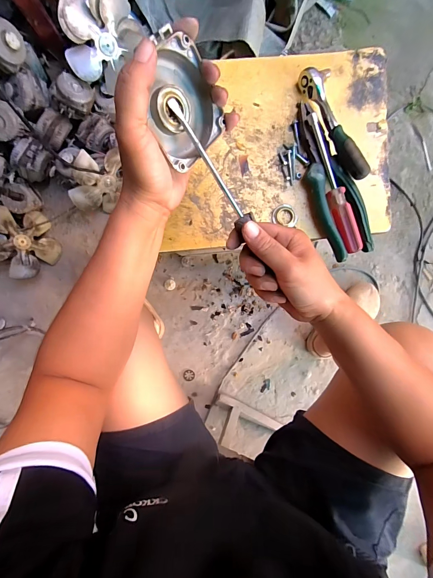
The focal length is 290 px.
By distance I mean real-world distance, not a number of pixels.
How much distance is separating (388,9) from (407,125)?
0.354 m

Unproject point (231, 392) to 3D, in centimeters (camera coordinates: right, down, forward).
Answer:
(4.1, 29.4, 81.4)

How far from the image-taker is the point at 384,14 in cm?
84.3

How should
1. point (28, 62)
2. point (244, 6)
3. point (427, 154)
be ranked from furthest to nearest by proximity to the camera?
1. point (427, 154)
2. point (28, 62)
3. point (244, 6)

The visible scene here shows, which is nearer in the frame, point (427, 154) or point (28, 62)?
point (28, 62)

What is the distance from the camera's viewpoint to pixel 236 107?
1.217 ft

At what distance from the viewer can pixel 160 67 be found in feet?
0.800

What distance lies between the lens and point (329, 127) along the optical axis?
35.6 centimetres

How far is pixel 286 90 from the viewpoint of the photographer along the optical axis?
0.373m

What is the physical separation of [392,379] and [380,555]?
0.893ft

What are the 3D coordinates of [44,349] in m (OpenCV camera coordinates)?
(-0.168, 0.059, 0.281)

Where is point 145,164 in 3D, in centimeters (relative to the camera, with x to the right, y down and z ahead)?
(-5.6, -9.9, 22.8)

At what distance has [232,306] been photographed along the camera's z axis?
0.818 m

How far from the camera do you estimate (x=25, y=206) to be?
2.451 ft

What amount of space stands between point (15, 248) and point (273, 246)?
2.418ft

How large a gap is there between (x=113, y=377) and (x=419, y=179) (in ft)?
3.080

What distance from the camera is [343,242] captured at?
37.1 centimetres

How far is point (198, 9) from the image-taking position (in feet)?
2.208

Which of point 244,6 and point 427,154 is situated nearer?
point 244,6

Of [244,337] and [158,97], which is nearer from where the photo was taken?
[158,97]

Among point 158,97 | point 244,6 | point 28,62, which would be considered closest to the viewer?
point 158,97

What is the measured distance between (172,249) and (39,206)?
0.585 m

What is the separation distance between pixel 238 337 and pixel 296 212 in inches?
19.58
